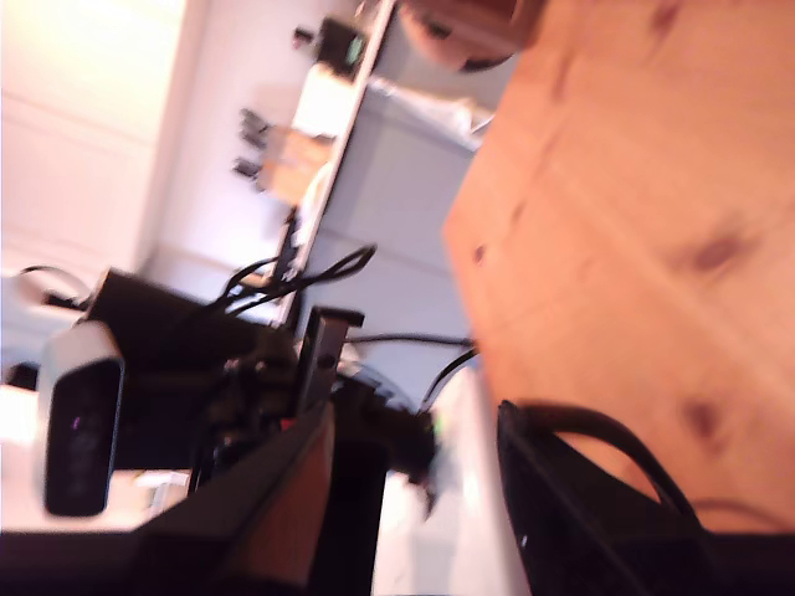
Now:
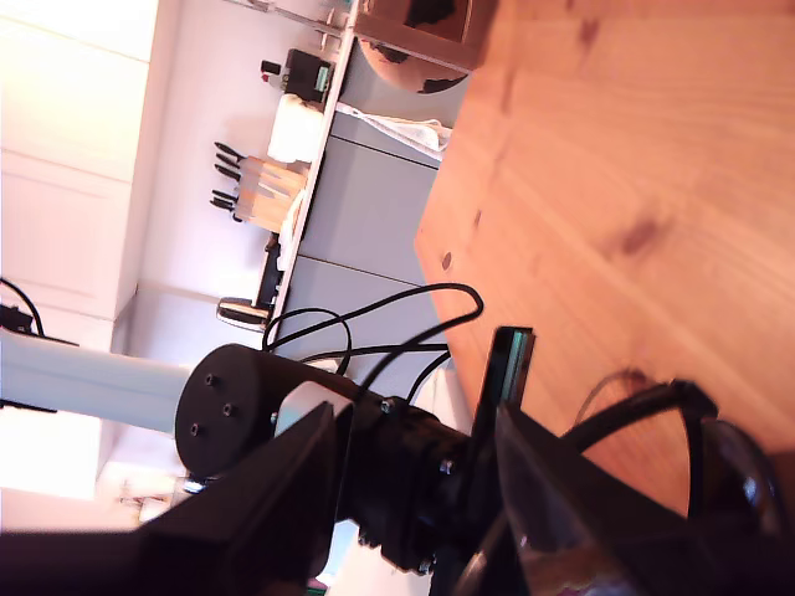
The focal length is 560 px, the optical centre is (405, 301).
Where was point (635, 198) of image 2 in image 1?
[712, 208]
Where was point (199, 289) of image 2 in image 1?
[215, 257]
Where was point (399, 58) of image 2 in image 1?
[443, 32]
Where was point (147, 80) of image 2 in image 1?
[177, 39]
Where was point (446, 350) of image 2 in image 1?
[472, 347]
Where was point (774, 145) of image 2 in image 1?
out of view
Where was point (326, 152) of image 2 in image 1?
[355, 127]
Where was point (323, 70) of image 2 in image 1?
[356, 41]
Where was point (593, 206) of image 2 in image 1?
[658, 212]
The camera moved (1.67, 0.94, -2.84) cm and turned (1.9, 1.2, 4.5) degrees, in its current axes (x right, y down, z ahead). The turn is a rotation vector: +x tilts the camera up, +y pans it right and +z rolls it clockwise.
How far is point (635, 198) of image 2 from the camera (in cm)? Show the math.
Same point in image 1: (712, 208)
Lens distortion: small
Without the rotation = (712, 208) rotated by (-1.9, -1.2, -4.5) degrees = (688, 205)
Parallax in x = 688 - 635 = 53 px
Pixels from centre = 688 - 405 = 283 px
Depth = (focal length × move right - pixels from centre × move ahead) / parallax = (560 × 1.67 - 283 × (-2.84)) / 53 = (935.2 - (-803.72)) / 53 = 1738.92 / 53 = 32.8 cm
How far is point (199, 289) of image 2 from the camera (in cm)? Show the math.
Same point in image 1: (215, 257)
Lens distortion: small
Without the rotation = (215, 257) rotated by (-1.9, -1.2, -4.5) degrees = (200, 291)
Parallax in y = 291 - 289 = 2 px, too small to triangulate
Depth ≈ 256.6 cm
